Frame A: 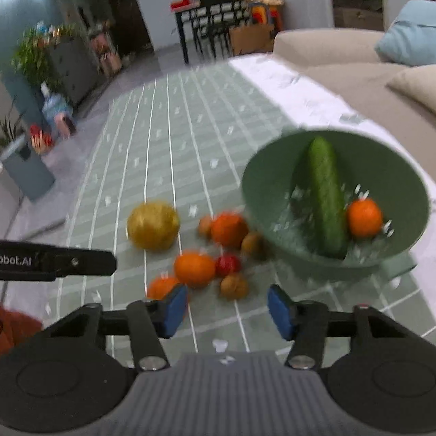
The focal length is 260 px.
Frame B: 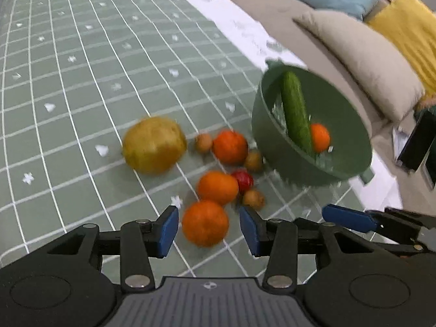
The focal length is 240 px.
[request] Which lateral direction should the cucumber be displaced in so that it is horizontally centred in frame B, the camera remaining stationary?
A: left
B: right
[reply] A: left
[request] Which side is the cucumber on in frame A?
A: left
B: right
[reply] B: right
